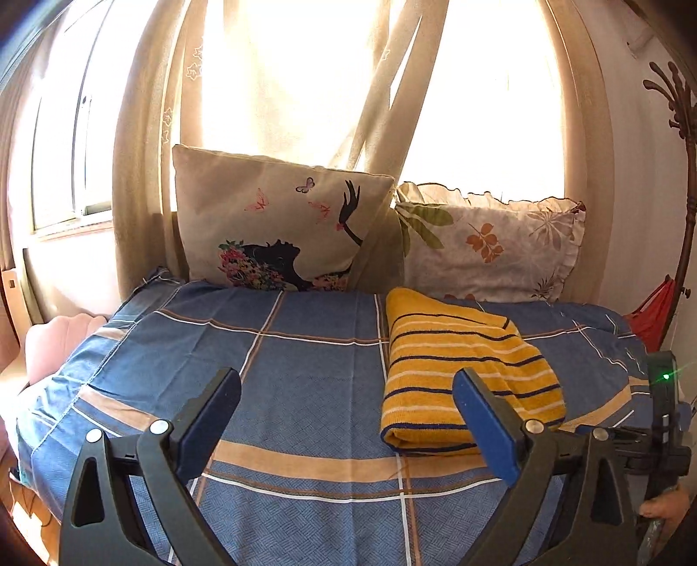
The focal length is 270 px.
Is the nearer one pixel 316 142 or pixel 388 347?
pixel 388 347

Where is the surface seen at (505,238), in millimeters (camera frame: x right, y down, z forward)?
(321, -105, 461)

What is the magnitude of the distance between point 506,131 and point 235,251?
61.4 cm

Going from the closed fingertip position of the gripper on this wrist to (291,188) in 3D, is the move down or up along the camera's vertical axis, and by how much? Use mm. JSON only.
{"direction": "up", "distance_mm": 192}

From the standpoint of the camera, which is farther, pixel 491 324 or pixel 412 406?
pixel 491 324

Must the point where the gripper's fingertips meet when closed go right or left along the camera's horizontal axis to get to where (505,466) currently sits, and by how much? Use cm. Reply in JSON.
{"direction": "right", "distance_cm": 4.8}

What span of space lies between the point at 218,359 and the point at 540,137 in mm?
781

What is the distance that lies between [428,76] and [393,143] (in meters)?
0.165

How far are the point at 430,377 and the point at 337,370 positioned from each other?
0.128 meters

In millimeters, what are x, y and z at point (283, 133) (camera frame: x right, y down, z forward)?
(-131, -325, 472)

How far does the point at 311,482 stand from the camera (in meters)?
0.188

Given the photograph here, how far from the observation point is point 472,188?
48.7 centimetres

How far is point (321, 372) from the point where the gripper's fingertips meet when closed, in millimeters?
213

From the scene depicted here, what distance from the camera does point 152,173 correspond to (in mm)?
457

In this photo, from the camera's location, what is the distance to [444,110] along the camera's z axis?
424 mm

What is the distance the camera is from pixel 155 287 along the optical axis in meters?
0.484

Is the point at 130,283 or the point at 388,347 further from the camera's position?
the point at 130,283

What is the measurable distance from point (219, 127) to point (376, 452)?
605 mm

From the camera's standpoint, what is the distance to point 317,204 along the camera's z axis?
0.394 meters

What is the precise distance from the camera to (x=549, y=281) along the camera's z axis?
51.6 cm

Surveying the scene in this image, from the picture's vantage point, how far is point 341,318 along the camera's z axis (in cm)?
44.6

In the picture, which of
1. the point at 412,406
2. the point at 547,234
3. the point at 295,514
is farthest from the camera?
the point at 547,234

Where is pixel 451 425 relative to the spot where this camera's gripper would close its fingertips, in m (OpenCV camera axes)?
(0.095, 0.086, 0.073)

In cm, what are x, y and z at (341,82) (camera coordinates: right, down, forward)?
(-1.0, -43.4, 43.3)

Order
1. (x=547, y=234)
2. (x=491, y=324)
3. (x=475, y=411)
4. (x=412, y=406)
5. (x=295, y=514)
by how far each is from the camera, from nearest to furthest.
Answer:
1. (x=475, y=411)
2. (x=295, y=514)
3. (x=412, y=406)
4. (x=491, y=324)
5. (x=547, y=234)

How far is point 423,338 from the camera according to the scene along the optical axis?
11.79 inches

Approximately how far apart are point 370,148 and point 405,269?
253 mm
